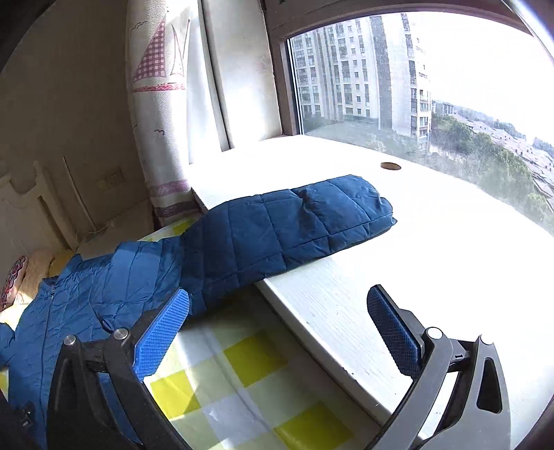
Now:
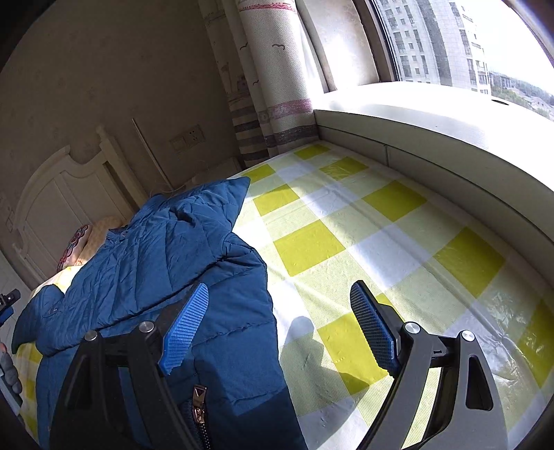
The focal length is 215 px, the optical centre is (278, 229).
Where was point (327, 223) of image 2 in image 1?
hidden
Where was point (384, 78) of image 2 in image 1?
[286, 131]
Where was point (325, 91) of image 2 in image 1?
[225, 148]
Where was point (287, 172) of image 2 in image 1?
hidden
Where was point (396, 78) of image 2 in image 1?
[299, 131]
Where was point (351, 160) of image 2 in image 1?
hidden
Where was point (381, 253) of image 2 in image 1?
[190, 343]
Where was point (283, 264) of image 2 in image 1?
hidden
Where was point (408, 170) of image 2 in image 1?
hidden
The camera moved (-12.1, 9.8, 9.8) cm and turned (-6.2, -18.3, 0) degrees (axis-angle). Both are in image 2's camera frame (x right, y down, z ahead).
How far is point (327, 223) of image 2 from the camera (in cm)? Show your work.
In image 1: hidden, so can't triangulate
Depth ≈ 22.3 cm
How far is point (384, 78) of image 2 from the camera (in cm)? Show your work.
In image 1: (286, 131)
Lens distortion: too large to triangulate
Depth ≈ 55.1 cm
